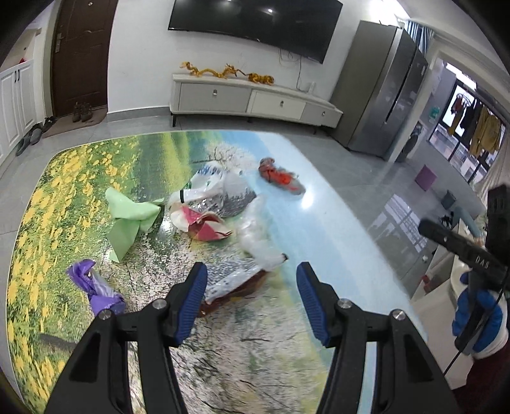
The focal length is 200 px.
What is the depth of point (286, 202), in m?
0.306
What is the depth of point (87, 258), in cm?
16.2
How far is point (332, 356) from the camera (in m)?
0.157
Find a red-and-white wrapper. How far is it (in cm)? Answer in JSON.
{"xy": [207, 226], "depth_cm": 20.3}
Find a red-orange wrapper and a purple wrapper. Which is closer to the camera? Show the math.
Red-orange wrapper: pixel (280, 177), depth ≈ 31.6 cm
Purple wrapper: pixel (96, 286), depth ≈ 12.5 cm
Compare the depths: 12.5 < 31.6
Answer: purple wrapper
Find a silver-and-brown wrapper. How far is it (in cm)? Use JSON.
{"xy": [236, 283], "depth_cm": 16.3}
